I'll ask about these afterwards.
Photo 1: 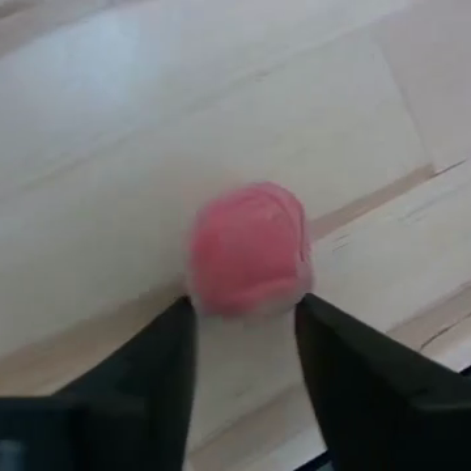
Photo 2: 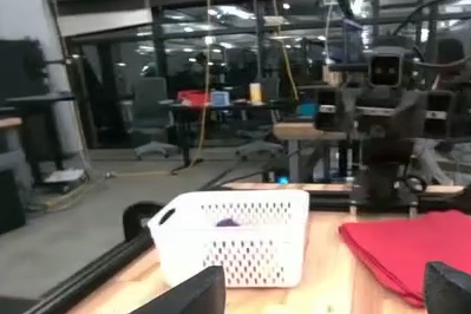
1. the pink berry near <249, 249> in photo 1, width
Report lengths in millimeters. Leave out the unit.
33
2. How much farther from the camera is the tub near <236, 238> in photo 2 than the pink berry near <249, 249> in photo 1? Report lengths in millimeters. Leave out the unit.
335
